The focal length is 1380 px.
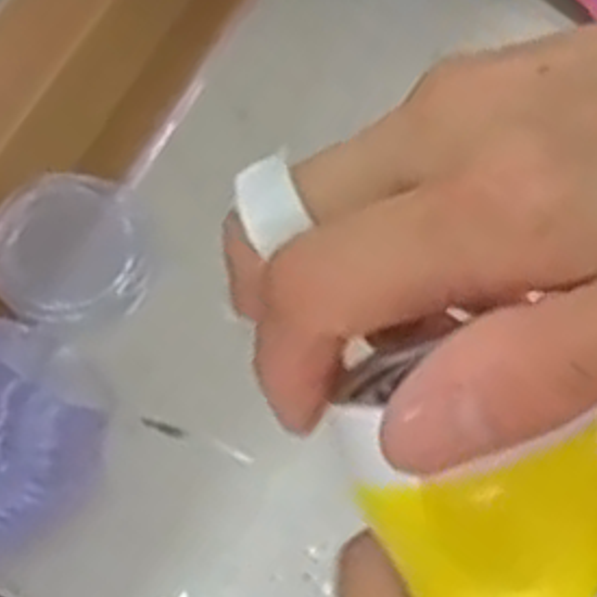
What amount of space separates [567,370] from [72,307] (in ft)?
0.72

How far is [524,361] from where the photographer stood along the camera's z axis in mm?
221

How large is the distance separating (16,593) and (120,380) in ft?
0.21

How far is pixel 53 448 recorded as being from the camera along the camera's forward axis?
1.211 feet

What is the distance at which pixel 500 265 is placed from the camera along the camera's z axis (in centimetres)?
22.8

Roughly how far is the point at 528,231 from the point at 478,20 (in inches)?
9.85

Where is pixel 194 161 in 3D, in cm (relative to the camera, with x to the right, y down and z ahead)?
(-3.3, -4.4, 43.9)

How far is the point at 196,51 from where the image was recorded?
1.479 feet

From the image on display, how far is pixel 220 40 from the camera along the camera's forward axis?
0.45m

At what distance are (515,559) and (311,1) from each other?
0.26 m

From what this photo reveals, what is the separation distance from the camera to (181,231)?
1.416 feet

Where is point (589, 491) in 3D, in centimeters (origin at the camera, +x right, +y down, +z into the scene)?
(5.3, 3.5, 25.3)

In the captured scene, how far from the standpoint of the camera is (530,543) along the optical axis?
0.822ft

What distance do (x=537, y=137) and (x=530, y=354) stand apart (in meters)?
0.04

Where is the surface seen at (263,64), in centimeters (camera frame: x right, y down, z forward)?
(-1.2, -7.8, 45.4)

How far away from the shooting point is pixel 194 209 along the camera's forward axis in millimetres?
434

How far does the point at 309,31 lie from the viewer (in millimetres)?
459
